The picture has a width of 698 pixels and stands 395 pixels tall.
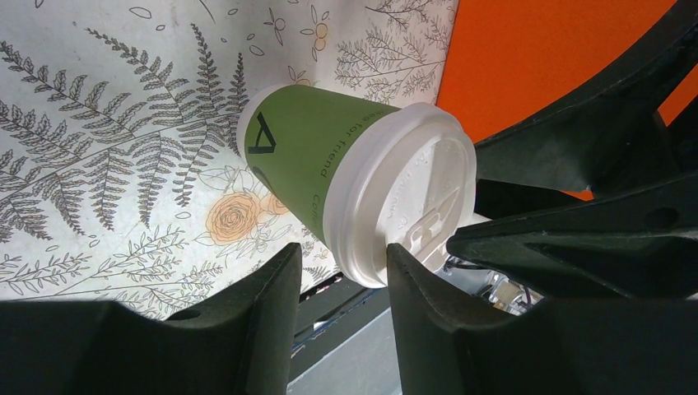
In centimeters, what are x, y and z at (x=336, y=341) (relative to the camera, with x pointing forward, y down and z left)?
(43.4, 17.2, 1.8)

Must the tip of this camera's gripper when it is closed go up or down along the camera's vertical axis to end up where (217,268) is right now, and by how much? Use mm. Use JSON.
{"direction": "down", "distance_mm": 29}

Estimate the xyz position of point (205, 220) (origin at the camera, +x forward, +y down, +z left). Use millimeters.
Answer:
(225, 12, 93)

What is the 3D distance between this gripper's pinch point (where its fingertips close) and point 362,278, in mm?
17

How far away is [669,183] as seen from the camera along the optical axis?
0.11 meters

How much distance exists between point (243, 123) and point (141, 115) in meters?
0.05

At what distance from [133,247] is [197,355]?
0.589ft

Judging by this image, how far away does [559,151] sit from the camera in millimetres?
174

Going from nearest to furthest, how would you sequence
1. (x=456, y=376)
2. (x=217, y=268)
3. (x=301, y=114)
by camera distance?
1. (x=456, y=376)
2. (x=301, y=114)
3. (x=217, y=268)

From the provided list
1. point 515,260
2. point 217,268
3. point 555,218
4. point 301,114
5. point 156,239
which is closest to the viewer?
point 555,218

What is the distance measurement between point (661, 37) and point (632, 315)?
161 mm

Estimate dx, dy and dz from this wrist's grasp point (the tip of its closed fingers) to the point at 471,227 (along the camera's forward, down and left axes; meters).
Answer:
(0.007, -0.007, -0.056)

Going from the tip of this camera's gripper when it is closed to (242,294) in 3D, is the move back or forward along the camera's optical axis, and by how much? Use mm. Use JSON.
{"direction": "back", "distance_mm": 60}

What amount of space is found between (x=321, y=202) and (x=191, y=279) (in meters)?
0.14

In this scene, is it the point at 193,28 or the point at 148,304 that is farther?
the point at 148,304

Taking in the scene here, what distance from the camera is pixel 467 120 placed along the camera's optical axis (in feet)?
1.12

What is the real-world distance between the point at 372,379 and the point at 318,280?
35.3cm

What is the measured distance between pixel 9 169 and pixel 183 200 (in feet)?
0.25

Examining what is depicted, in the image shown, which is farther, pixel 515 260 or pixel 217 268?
pixel 217 268

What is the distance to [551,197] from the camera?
0.20 m

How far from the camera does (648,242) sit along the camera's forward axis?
126 mm

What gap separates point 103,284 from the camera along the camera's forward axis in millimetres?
196

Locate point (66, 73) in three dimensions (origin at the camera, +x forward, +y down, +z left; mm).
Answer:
(145, -53, 118)

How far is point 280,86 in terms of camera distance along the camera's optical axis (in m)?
0.22

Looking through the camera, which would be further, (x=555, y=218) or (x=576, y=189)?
(x=576, y=189)

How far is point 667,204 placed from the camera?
0.11 metres

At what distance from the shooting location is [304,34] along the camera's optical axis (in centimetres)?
21.6
